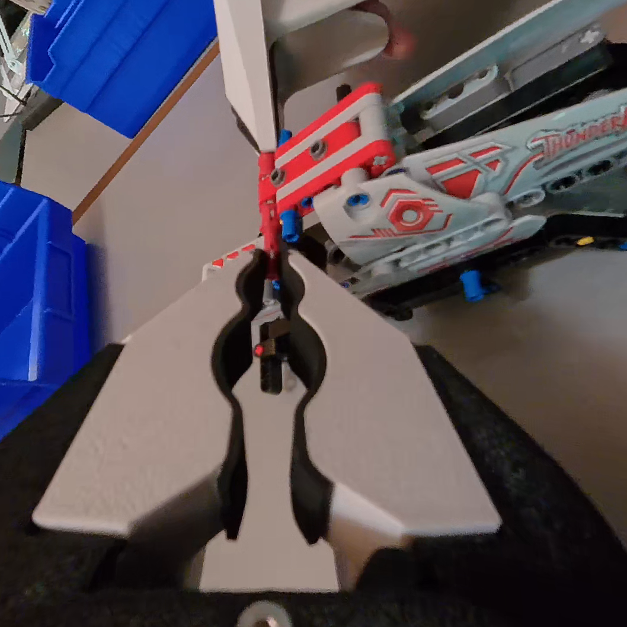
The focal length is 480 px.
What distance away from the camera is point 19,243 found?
42.0 centimetres

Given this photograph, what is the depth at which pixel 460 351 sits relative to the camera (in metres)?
0.190

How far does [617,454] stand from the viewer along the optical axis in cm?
15.2

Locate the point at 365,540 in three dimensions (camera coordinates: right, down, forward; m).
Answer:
(0.007, 0.032, 0.069)

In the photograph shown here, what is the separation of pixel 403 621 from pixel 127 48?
468 mm

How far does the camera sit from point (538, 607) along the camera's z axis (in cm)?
5.9

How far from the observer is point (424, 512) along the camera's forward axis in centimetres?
6.8

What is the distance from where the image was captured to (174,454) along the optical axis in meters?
0.072

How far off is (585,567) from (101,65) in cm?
47.1

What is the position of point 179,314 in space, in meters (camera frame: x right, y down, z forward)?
(-0.030, 0.000, 0.103)

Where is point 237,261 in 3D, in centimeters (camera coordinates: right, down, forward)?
(-2.1, -1.4, 12.4)

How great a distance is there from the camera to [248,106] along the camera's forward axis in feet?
0.504

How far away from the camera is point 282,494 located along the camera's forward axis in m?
0.214

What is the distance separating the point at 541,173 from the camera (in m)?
0.129
